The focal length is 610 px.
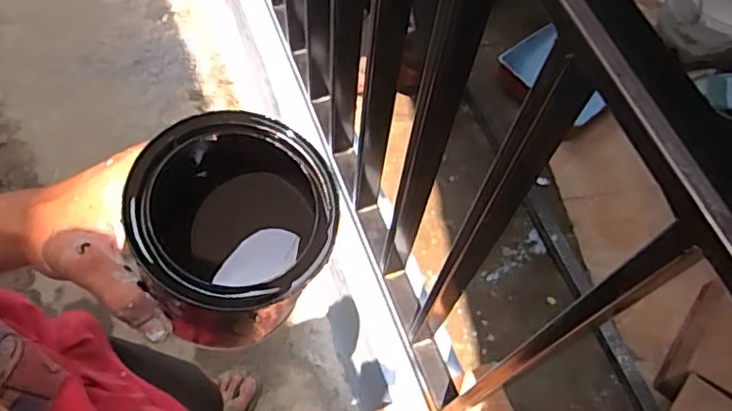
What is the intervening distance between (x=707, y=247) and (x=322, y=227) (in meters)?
0.173

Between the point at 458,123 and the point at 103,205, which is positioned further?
the point at 458,123

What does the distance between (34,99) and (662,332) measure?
5.760ft

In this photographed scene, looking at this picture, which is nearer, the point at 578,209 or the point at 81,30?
the point at 578,209

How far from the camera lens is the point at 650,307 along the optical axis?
1.403m

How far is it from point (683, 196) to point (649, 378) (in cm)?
125.7

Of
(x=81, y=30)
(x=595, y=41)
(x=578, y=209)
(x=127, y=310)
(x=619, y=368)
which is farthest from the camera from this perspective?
(x=81, y=30)

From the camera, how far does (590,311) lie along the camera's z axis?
0.331m

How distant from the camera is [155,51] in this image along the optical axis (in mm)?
1823

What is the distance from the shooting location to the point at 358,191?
86.6 centimetres

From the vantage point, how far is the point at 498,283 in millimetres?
1413

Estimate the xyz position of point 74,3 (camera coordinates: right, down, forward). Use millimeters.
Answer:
(-915, -634, 1919)

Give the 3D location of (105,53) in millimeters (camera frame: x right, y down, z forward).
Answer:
(-782, -456, 1835)

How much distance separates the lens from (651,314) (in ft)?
4.595

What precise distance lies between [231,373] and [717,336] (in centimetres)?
105.7

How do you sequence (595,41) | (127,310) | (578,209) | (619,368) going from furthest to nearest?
1. (578,209)
2. (619,368)
3. (127,310)
4. (595,41)

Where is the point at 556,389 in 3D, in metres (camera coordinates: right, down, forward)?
(0.413, 0.401, 1.332)

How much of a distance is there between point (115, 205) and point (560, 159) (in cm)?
136.1

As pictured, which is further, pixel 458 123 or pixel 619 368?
pixel 458 123

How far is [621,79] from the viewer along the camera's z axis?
251 millimetres

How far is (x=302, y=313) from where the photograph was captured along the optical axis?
1453mm

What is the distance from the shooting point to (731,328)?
1271 millimetres

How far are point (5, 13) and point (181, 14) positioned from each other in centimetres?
56.5
